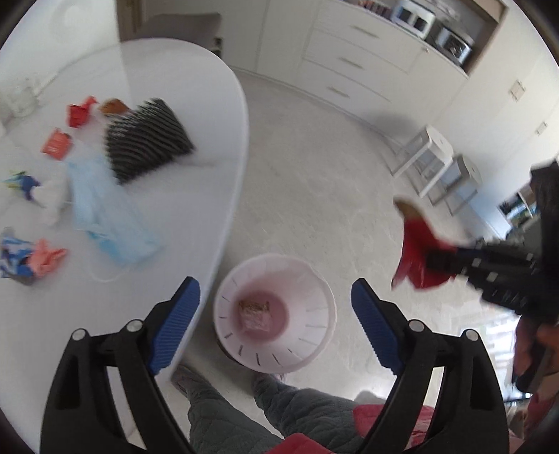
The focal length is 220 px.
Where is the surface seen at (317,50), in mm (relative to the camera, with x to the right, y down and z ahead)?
(303, -1353, 1254)

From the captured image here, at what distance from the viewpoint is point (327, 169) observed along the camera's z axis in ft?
4.294

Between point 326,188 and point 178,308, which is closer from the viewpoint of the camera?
point 178,308

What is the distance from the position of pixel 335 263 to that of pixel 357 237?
8.58 inches

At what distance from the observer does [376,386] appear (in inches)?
32.05

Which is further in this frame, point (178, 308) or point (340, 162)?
point (340, 162)

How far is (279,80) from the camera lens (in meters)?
1.624

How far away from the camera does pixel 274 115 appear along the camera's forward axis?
1.446 meters

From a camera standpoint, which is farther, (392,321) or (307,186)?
(307,186)

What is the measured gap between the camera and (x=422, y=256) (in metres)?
0.150

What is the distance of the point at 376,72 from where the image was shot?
1.205 m

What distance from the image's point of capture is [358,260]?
108.5 cm

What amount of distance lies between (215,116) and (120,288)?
0.908 feet

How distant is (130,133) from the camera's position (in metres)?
0.226

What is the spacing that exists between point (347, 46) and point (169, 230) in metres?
1.724

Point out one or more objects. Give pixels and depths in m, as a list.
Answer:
- wrapper [256,312]: 0.574 m
- bin [311,336]: 0.448 m

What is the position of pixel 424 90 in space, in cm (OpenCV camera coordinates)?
(107.9, -100.4, 110.9)

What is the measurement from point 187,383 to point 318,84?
2.098 meters
